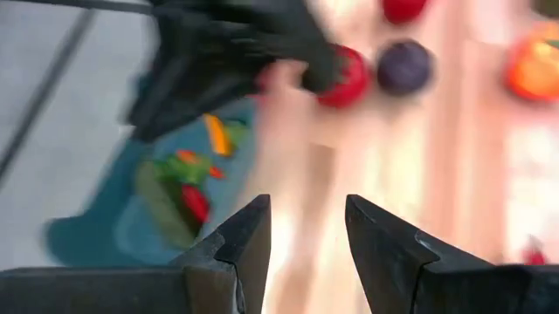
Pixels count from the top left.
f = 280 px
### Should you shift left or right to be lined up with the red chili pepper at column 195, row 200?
Left.

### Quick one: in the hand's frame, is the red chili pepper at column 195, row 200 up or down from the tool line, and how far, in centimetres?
Down: 8.7 centimetres.

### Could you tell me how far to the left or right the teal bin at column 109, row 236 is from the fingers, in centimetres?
Left: 19.4 centimetres.

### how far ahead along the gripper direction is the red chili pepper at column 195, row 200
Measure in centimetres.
17.1 centimetres.

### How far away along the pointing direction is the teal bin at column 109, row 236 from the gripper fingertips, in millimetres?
154 millimetres.

